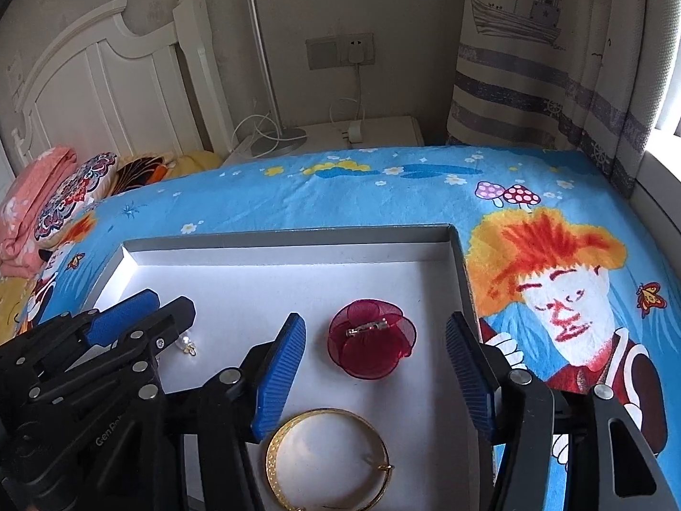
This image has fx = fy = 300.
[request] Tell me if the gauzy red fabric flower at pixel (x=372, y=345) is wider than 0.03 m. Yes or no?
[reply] yes
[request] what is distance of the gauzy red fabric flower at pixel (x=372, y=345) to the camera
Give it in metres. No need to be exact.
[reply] About 0.13 m.
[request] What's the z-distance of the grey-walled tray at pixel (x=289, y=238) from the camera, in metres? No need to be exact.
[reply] I'd estimate 0.19 m.
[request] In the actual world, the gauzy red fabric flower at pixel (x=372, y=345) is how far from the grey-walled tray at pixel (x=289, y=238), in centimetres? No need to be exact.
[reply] I get 10 cm.
